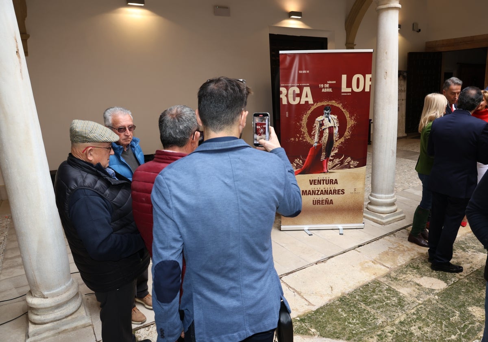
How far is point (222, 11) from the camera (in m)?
6.613
